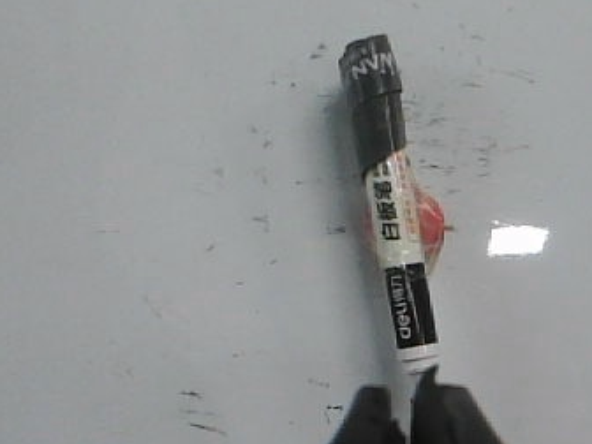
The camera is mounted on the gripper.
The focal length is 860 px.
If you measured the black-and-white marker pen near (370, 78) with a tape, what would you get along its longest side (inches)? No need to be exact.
5 in
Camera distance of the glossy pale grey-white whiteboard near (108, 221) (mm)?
321 mm
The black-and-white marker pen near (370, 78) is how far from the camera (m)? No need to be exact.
0.29 m
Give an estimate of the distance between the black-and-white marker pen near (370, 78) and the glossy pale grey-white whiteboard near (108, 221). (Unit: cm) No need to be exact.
11 cm
